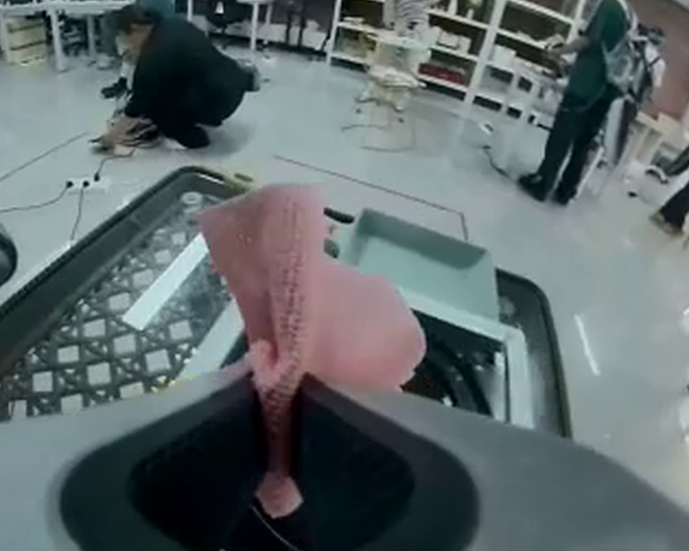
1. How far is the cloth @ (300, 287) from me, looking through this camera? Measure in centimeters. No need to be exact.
10 centimeters.
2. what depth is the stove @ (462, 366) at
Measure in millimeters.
272 millimeters.
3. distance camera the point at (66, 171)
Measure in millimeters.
1314 millimeters.
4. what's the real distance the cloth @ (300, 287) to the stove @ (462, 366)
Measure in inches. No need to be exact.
8 inches.
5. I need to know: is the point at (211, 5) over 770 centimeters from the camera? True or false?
False.
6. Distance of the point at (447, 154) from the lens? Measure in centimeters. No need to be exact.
251 centimeters.
